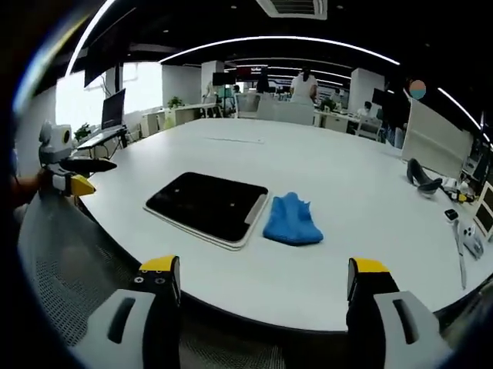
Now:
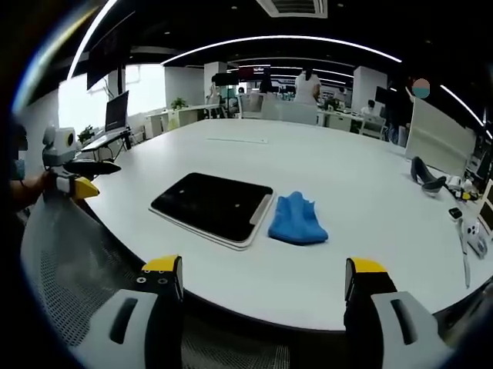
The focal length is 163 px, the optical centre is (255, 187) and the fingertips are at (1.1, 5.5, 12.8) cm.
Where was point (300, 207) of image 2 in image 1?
[295, 208]
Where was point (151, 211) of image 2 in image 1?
[145, 210]
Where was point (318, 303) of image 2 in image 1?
[313, 304]
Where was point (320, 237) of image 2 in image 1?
[315, 238]
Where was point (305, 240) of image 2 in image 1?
[300, 240]
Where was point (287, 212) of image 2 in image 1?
[282, 212]
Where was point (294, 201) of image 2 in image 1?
[289, 202]
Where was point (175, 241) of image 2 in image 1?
[169, 240]
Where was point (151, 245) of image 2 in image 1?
[146, 245]
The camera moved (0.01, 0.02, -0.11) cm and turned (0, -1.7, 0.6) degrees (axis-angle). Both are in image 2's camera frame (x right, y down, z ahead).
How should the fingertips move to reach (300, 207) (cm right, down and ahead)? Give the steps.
In image 1: (295, 208)
Lens distortion: small
Corrected for the turn = (295, 208) rotated by (0, 1.7, -0.6) degrees = (300, 208)
Parallax in y = 208 - 207 = 1 px, too small to triangulate
Depth: about 25.6 cm
Right of the camera: about 7.3 cm
Down from the camera: about 3.4 cm
Offset = (right, down, depth) - fingertips = (7.3, 3.4, 25.6) - (1.1, 5.5, 12.8) = (6.2, -2.1, 12.8) cm
Would the fingertips close on that exact spot? no
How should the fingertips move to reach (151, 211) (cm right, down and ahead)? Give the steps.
In image 1: (145, 210)
Lens distortion: too large to triangulate
Depth: about 27.9 cm
Right of the camera: about -21.0 cm
Down from the camera: about 5.0 cm
Offset = (right, down, depth) - fingertips = (-21.0, 5.0, 27.9) - (1.1, 5.5, 12.8) = (-22.1, -0.5, 15.1) cm
Would the fingertips close on that exact spot? no
